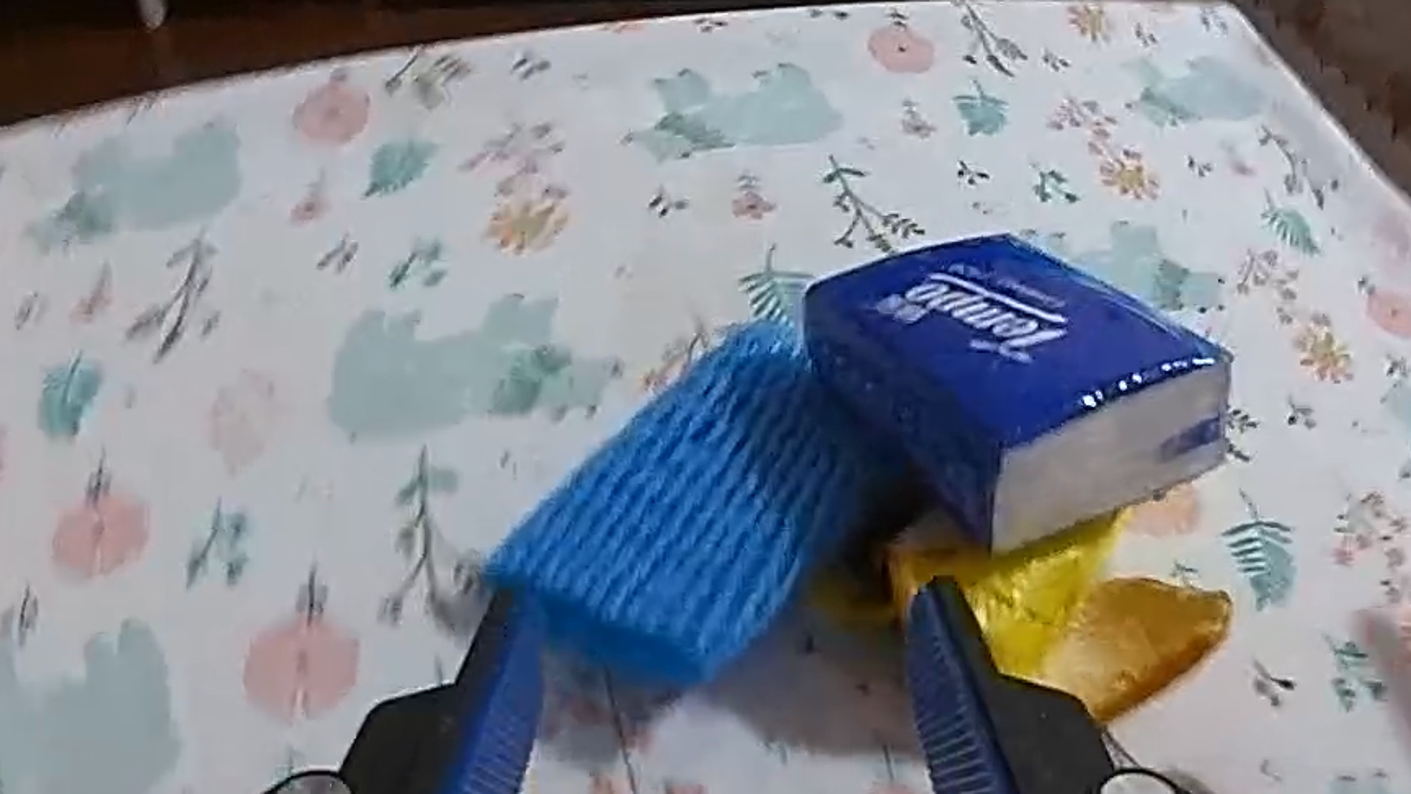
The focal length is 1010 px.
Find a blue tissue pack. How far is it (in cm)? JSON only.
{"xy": [1010, 371], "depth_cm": 16.2}
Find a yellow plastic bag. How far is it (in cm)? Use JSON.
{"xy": [1010, 584], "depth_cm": 16.0}
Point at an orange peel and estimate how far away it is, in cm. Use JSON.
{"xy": [1157, 641], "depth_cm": 16.2}
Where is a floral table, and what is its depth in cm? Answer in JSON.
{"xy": [103, 420], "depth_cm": 20.1}
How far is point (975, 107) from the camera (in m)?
0.31
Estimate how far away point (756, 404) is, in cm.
20.7
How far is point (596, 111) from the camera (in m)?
0.29
